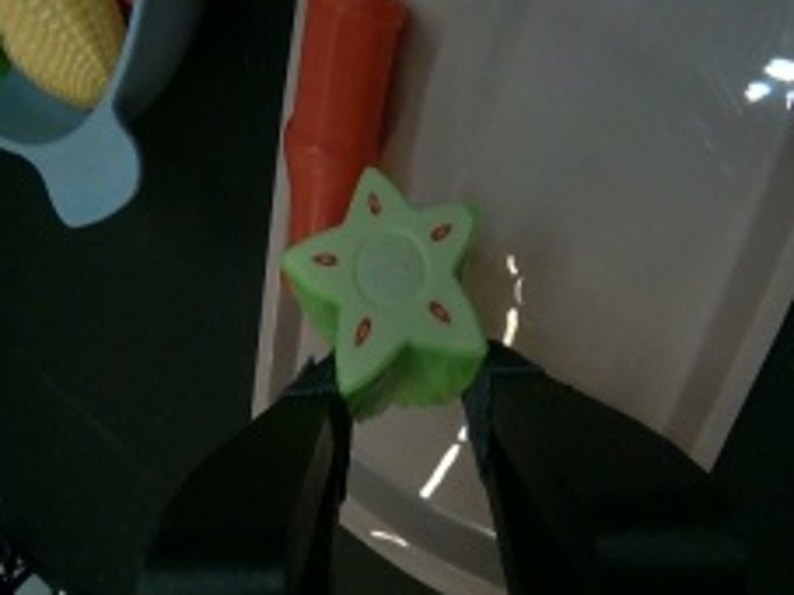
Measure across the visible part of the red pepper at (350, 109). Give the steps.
Physical span: about 2.7 cm
Opposite edges: (296, 102), (386, 114)
Span in pixels = sqrt((386 - 296)^2 + (114 - 102)^2) = 91 px
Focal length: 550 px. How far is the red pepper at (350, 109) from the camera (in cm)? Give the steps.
Distance = focal length * physical span / span in pixels = 550 * 2.7 / 91 = 16.3 cm
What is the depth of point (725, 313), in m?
0.150
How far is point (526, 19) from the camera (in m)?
0.154
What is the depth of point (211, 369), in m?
0.230
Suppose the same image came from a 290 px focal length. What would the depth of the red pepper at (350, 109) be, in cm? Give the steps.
Distance = focal length * physical span / span in pixels = 290 * 2.7 / 91 = 8.6 cm
